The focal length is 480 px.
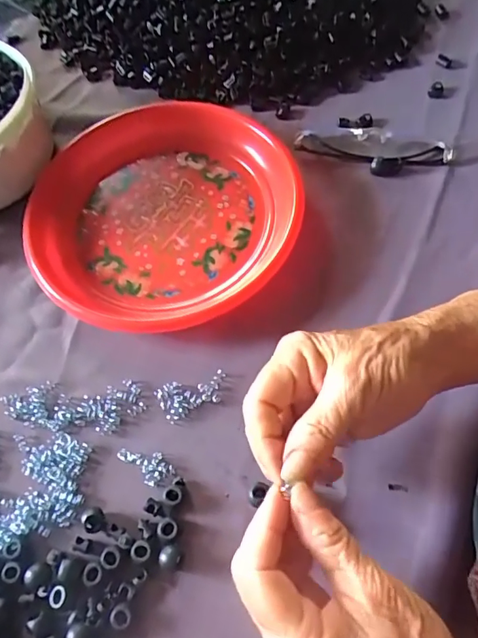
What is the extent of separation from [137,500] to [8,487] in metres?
0.089

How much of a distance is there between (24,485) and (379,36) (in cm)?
50.9

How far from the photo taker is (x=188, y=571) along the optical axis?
29.4 centimetres

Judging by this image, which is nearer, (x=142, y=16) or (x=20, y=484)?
(x=20, y=484)

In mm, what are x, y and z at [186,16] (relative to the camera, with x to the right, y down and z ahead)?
(-51, -294, 462)

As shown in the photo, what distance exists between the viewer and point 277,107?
0.462 m

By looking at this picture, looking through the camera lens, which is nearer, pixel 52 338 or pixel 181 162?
pixel 52 338

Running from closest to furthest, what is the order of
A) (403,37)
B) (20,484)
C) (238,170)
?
(20,484) → (238,170) → (403,37)

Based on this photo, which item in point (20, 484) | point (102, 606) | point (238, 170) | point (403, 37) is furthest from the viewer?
point (403, 37)

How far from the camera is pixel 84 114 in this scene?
46.4 centimetres

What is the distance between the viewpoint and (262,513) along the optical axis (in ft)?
0.771

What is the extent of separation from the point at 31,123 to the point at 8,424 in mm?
247

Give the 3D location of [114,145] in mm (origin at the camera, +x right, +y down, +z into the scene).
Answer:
(-117, -163, 445)

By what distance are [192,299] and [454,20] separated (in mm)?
438

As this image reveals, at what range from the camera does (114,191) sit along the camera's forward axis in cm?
42.4

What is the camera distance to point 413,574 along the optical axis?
0.952 ft

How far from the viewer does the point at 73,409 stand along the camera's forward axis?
340 millimetres

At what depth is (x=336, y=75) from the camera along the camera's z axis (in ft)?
1.532

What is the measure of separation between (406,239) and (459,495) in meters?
0.197

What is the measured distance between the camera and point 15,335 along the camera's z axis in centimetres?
37.5

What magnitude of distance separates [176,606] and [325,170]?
0.355 m

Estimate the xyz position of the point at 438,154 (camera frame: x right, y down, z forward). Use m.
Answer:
(0.179, -0.148, 0.427)

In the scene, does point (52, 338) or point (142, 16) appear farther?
point (142, 16)
